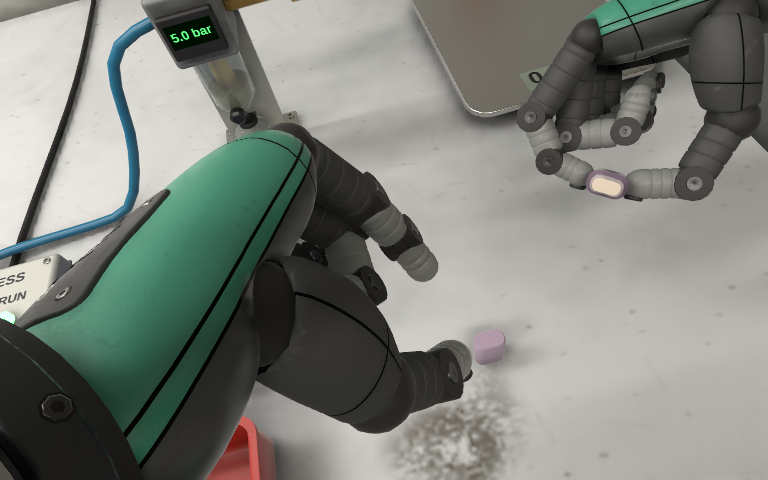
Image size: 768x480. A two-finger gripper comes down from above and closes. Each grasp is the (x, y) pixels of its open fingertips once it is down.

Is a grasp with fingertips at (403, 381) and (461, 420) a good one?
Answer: No

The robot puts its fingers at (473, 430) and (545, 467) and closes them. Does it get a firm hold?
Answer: No

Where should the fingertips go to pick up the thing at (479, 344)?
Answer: [[480, 326], [495, 377]]

